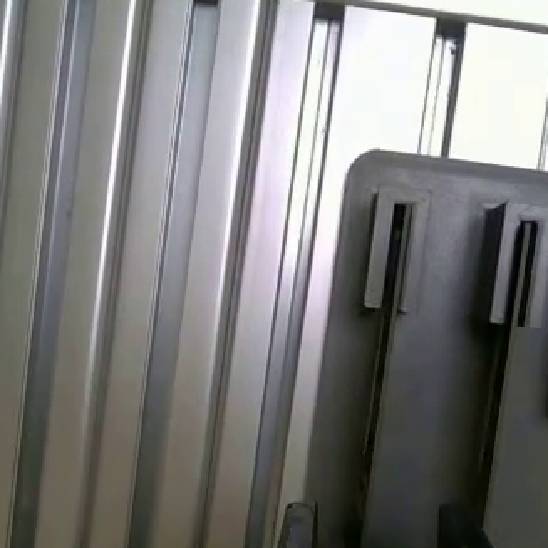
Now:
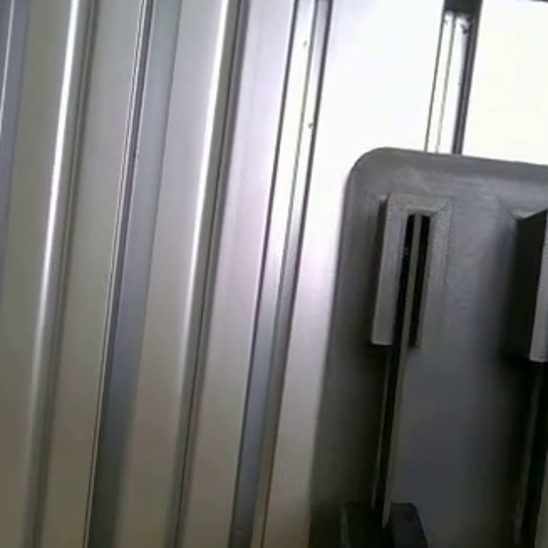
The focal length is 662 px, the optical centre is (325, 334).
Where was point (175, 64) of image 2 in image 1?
[211, 81]
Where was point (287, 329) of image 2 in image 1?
[302, 306]
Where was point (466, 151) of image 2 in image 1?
[451, 153]
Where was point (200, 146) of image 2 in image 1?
[231, 149]
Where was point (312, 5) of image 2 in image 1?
[325, 31]
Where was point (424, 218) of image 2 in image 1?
[410, 208]
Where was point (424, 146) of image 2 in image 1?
[415, 150]
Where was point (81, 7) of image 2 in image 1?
[135, 33]
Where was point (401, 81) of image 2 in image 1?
[396, 96]
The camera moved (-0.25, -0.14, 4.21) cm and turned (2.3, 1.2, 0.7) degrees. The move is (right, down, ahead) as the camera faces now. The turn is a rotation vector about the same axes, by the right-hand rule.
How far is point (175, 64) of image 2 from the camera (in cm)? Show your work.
In image 1: (211, 81)
Lens distortion: small
Corrected for the turn = (211, 81) rotated by (-2.3, -1.2, -0.7) degrees = (196, 112)
Parallax in y = 112 - 64 = 48 px
Pixels from centre = 112 - 334 = -222 px
Depth = (focal length * move down - pixels from centre * move ahead) / parallax = (662 * (-0.14) - (-222) * 4.21) / 48 = (-92.68 - (-934.62)) / 48 = 841.94 / 48 = 17.5 cm
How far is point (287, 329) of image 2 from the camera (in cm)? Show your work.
In image 1: (302, 306)
Lens distortion: small
Corrected for the turn = (302, 306) rotated by (-2.3, -1.2, -0.7) degrees = (288, 333)
Parallax in y = 333 - 329 = 4 px, too small to triangulate
Depth by eye: about 17.9 cm
